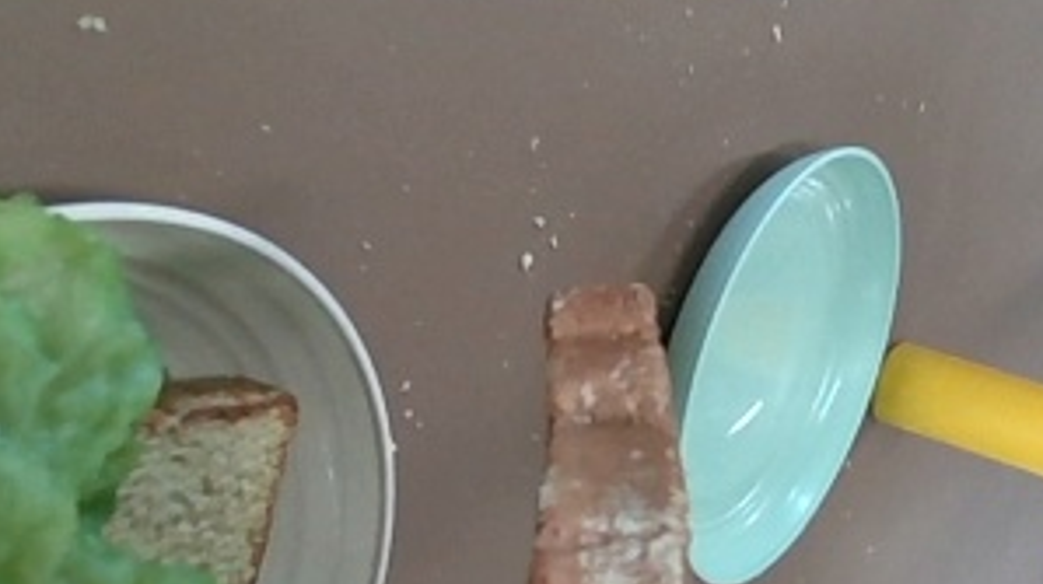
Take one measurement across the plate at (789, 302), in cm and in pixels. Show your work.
True span ≈ 19.0 cm
Opposite edges: (705, 579), (838, 147)
Apparent span = sqrt((838 - 705)^2 + (579 - 147)^2) = 452 px
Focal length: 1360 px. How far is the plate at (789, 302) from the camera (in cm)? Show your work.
Distance = focal length * true span / apparent span = 1360 * 19.0 / 452 = 57.2 cm
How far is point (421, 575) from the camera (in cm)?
44.0
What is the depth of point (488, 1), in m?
0.375
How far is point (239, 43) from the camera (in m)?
0.307
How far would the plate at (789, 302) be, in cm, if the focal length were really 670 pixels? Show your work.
Distance = focal length * true span / apparent span = 670 * 19.0 / 452 = 28.2 cm
